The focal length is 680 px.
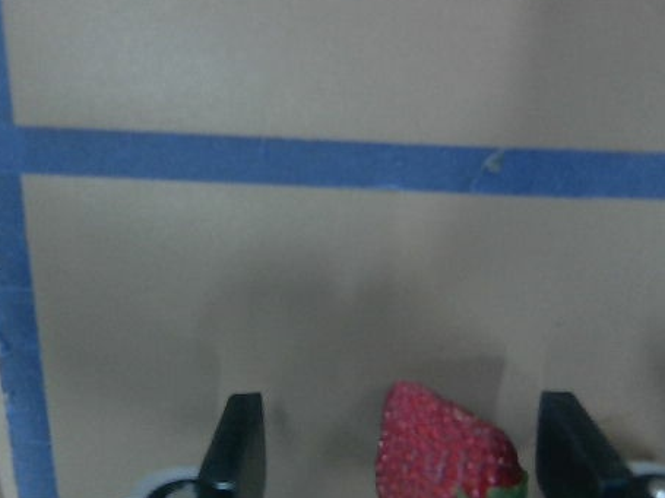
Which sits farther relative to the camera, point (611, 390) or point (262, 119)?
point (611, 390)

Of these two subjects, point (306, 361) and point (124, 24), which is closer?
point (124, 24)

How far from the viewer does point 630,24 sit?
0.129m

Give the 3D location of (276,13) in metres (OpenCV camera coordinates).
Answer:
(-0.010, -0.044, 0.129)

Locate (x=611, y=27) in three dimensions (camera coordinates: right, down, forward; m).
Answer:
(0.053, -0.042, 0.129)

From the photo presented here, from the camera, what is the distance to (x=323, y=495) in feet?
0.549

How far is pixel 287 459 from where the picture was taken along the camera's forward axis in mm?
164

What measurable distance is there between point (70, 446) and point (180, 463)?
0.085 ft

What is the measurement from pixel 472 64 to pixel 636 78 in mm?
32

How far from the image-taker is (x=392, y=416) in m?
0.150

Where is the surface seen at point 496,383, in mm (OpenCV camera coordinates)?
(38, 31, 156)

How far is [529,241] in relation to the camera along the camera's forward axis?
14.4 cm

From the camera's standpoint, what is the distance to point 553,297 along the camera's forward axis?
0.148 m

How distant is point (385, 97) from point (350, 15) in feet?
0.054

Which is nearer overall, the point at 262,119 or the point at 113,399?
the point at 262,119

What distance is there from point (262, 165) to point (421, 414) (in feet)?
0.205

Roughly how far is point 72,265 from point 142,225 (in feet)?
0.059

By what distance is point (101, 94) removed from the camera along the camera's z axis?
0.135 metres

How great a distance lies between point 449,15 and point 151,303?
0.280 ft

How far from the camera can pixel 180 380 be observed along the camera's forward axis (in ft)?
0.513

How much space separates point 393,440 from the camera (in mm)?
146
